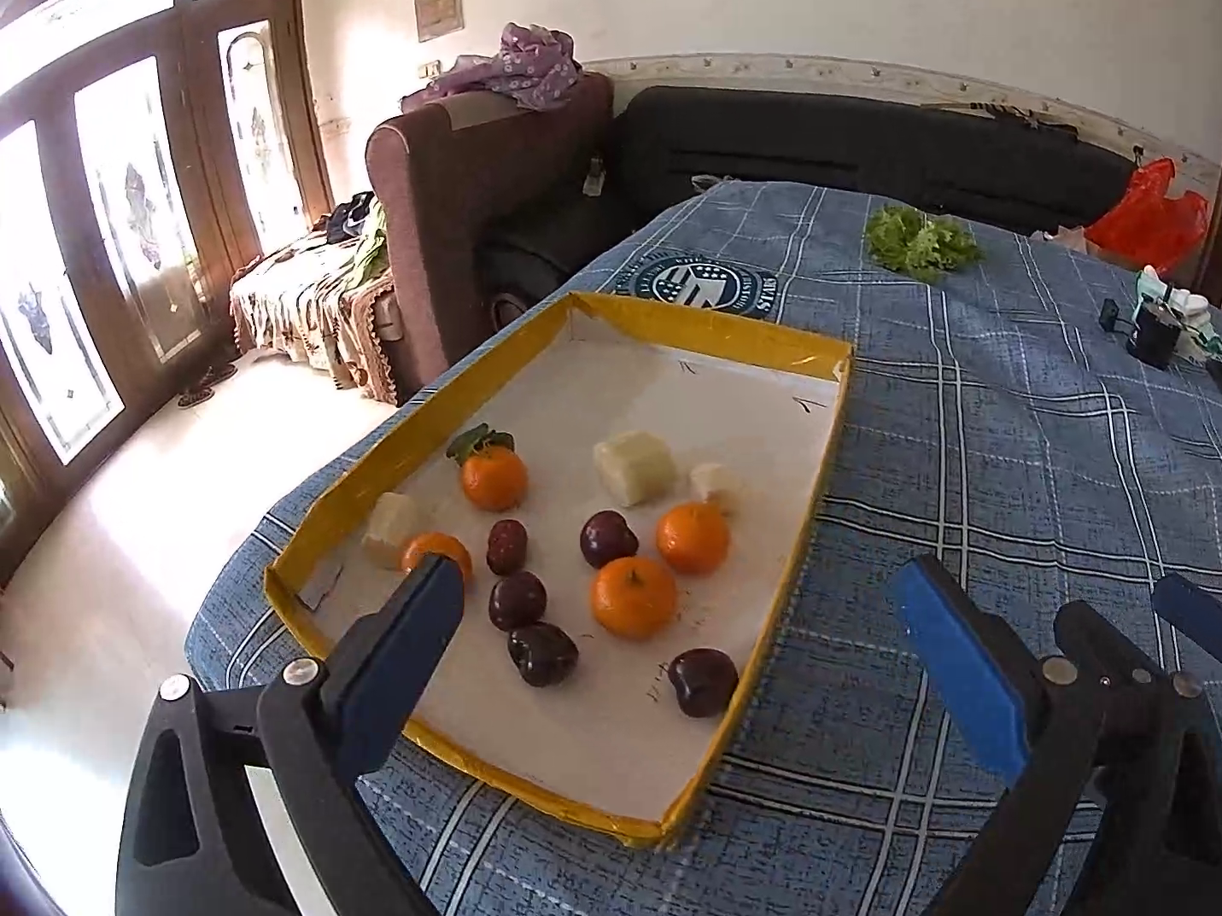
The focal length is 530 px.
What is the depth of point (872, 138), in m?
1.332
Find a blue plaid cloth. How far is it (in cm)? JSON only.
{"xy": [1003, 441], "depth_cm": 31.2}
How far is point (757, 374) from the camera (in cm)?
37.4
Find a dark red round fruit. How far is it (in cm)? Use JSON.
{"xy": [605, 538], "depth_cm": 24.0}
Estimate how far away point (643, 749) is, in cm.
17.6
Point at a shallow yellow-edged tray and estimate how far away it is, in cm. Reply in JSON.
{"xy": [599, 749], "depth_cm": 17.5}
